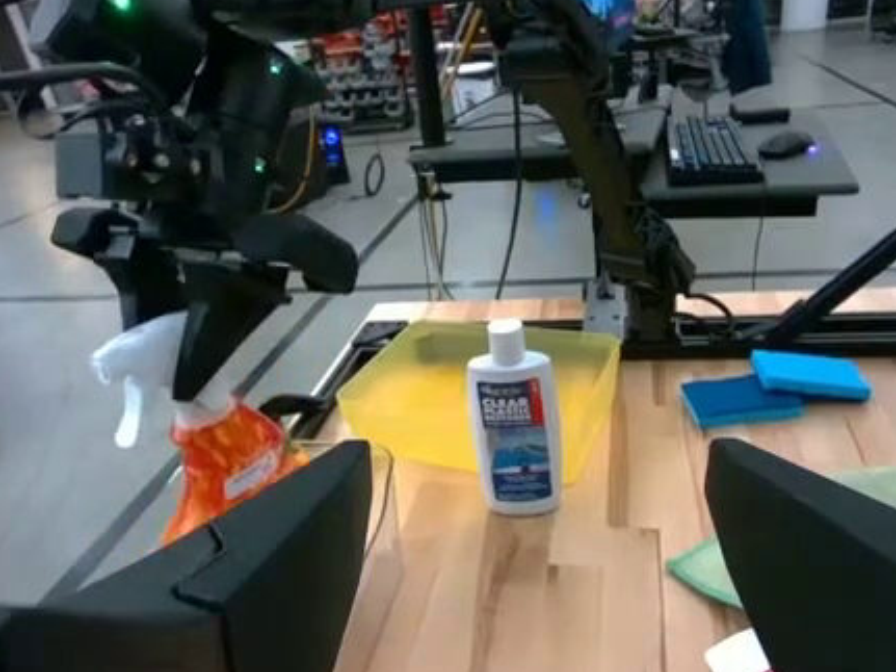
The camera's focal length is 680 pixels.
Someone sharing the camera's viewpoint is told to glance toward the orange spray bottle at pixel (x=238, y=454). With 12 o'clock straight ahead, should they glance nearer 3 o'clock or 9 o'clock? 9 o'clock
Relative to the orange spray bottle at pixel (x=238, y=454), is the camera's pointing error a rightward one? yes
